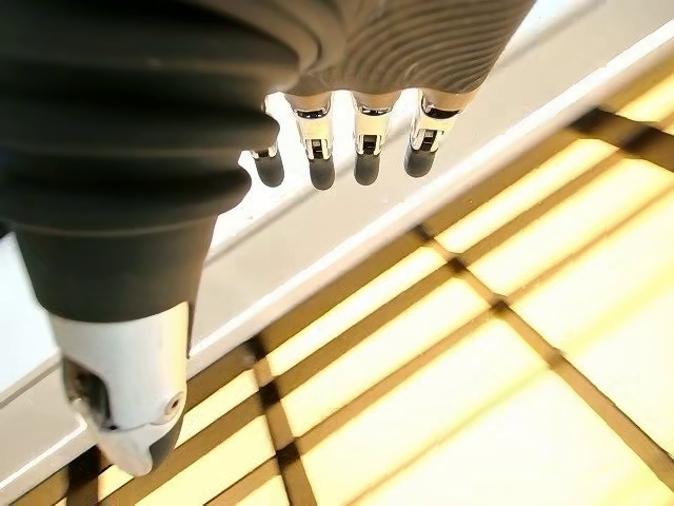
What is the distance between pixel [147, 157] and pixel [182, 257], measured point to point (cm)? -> 2.8 centimeters
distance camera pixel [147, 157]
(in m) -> 0.066 meters
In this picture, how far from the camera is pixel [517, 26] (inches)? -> 3.2 inches
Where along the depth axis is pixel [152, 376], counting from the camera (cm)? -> 12.5 centimeters
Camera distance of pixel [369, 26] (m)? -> 0.068 meters
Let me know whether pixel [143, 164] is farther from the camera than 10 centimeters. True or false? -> false
